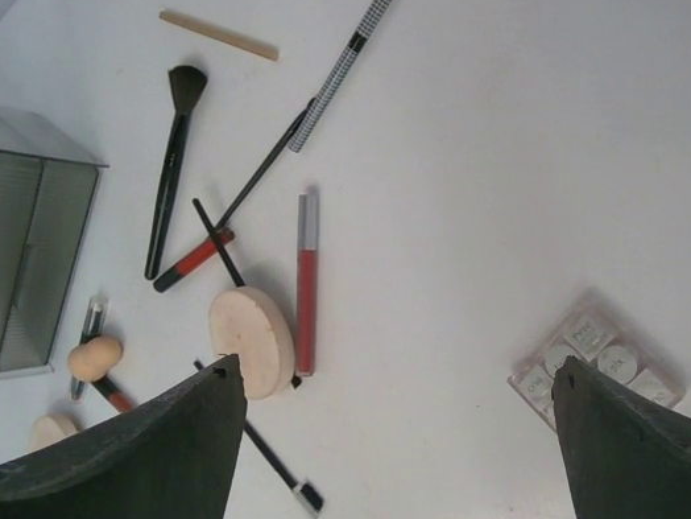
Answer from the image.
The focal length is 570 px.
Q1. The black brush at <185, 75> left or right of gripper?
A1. Left.

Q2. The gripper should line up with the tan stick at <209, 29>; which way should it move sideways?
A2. Left.

